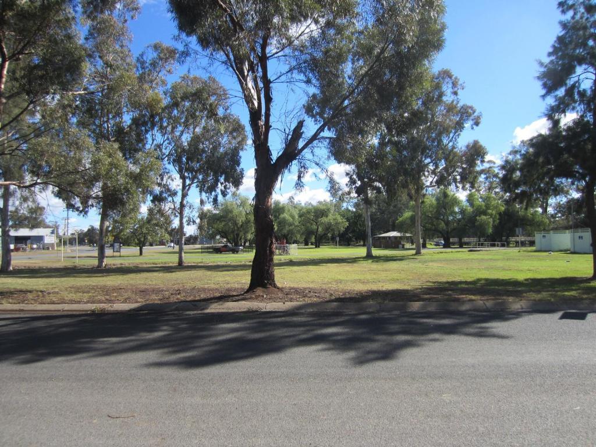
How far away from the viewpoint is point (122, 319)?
8.73 m

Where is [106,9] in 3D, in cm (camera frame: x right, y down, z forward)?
(-564, -633, 1166)

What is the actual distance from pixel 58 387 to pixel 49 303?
692cm

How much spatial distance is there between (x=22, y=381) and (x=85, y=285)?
35.6 ft

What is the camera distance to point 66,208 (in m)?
16.2

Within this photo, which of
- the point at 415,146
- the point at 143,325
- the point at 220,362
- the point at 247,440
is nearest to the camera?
the point at 247,440

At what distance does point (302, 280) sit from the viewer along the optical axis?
15.3 meters

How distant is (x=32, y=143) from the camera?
1320 cm

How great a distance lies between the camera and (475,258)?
1185 inches

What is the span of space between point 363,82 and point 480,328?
24.0 ft

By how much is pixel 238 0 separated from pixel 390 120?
17.2 ft

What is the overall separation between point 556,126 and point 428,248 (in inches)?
1794

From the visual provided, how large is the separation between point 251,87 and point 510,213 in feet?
212

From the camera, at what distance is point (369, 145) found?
12297 millimetres

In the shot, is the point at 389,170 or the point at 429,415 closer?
the point at 429,415

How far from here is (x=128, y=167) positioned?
564 inches

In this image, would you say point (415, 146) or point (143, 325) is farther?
point (415, 146)

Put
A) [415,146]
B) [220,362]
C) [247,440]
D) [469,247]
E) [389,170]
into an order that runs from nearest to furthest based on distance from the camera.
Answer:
[247,440]
[220,362]
[389,170]
[415,146]
[469,247]

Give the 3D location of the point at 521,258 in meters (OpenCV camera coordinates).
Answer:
(16.30, 2.52, 28.78)

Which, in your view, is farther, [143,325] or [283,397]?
[143,325]

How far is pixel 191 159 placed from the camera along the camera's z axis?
23922 millimetres

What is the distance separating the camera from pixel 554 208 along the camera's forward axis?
72125 mm

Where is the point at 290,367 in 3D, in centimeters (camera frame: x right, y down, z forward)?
(-11, 194, 531)
